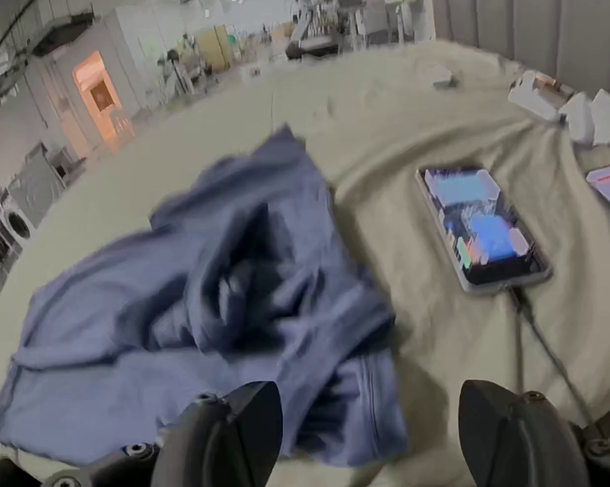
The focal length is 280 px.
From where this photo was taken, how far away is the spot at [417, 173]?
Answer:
9.7 inches.
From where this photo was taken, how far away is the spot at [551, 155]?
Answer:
8.2 inches.
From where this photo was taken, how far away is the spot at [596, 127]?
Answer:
8.1 inches.
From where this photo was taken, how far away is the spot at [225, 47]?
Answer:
222.4 inches.
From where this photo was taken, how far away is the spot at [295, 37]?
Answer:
125.0 inches.
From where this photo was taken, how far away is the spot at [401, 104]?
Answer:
14.7 inches.
